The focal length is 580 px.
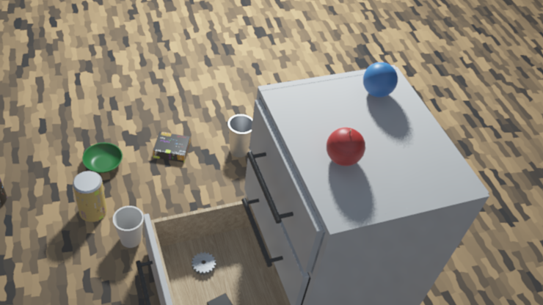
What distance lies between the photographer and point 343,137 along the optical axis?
0.973 meters

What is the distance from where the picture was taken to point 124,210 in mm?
1350

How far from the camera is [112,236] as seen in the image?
1390 mm

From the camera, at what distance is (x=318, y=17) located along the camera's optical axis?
2091 millimetres

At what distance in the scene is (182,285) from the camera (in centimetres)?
130.6

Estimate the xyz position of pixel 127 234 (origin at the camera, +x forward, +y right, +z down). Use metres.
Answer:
(1.318, -0.329, 0.186)

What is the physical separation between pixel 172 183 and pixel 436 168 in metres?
0.735

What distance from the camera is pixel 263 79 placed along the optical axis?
1833 millimetres

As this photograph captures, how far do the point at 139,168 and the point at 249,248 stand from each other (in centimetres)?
38.3

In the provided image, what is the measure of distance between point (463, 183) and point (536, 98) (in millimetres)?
1067

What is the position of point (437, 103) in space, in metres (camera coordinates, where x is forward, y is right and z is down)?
(1.847, 0.523, -0.156)

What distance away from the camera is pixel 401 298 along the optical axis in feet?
4.011

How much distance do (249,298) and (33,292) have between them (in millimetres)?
477

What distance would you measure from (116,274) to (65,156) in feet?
1.295

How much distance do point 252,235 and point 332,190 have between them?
0.489 m

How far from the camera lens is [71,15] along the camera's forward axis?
1.948m

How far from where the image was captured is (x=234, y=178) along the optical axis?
155.2 centimetres

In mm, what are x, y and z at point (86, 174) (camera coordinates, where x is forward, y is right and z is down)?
(1354, -434, 51)
